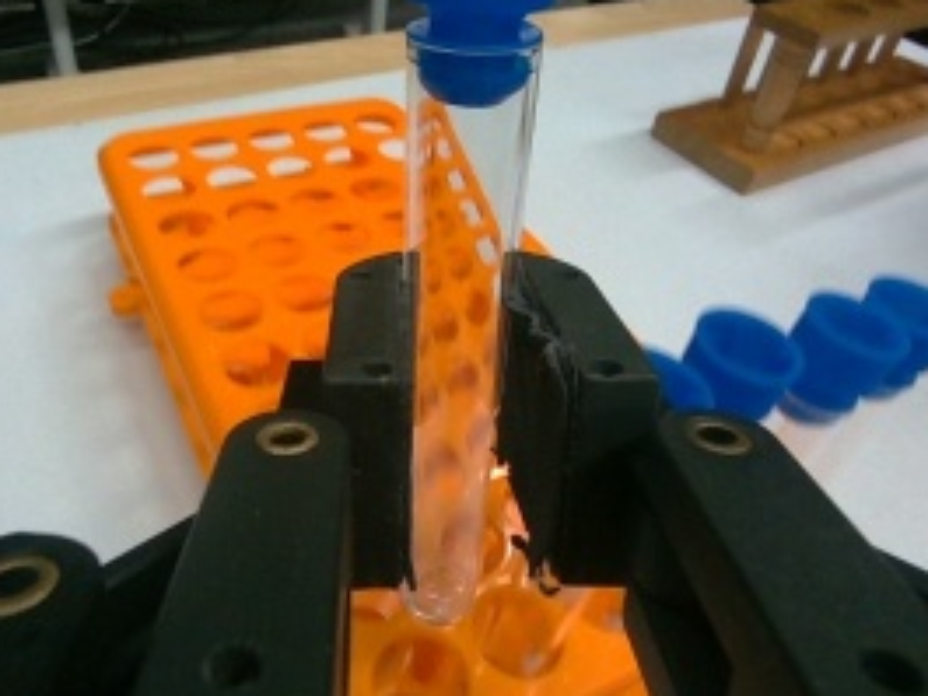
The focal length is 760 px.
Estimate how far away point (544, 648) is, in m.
0.143
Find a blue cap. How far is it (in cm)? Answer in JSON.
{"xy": [744, 354], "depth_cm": 11.5}
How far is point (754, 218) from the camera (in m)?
0.370
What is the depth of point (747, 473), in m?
0.067
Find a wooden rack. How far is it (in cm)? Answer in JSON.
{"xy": [845, 99], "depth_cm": 45.4}
